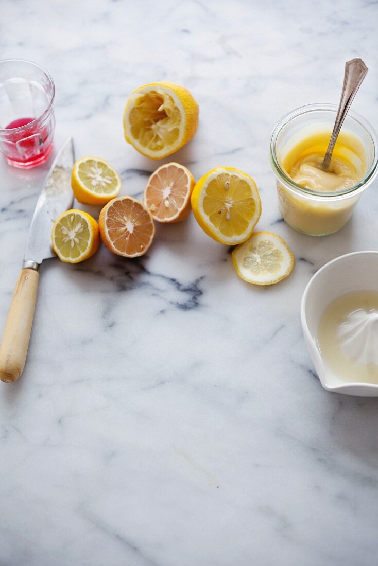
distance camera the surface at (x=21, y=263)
741 mm

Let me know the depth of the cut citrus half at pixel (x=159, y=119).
761 mm

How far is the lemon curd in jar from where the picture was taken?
698 mm

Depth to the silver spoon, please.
665 mm

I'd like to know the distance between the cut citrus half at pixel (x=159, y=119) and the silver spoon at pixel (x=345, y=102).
174 mm

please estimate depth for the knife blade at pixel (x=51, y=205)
748 mm

